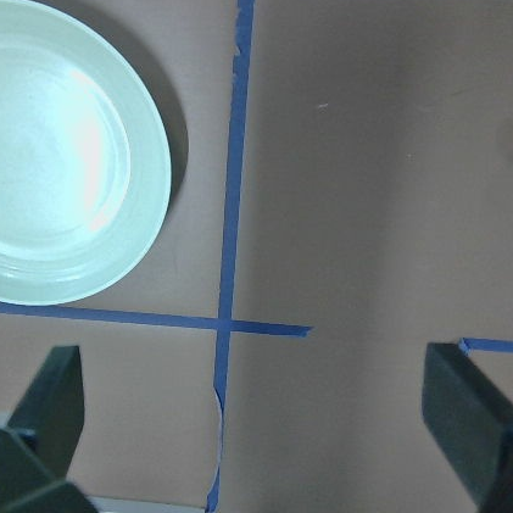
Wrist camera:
<question>How far must the jaws travel forward to reach the level of the plate located at (10,135) (cm)? Leave out the unit.</question>
<answer>21.6</answer>
<question>What lateral correction lines the TCP up with the plate located at (10,135) (cm)? Leave out the unit. Use signs: + is right.</question>
<answer>-14.4</answer>
<question>Tell me the up/down offset of the plate located at (10,135) relative to the end effector's line of sight in the wrist image. [cm] Leave out the unit. Use signs: + is up.</question>
<answer>+4.8</answer>
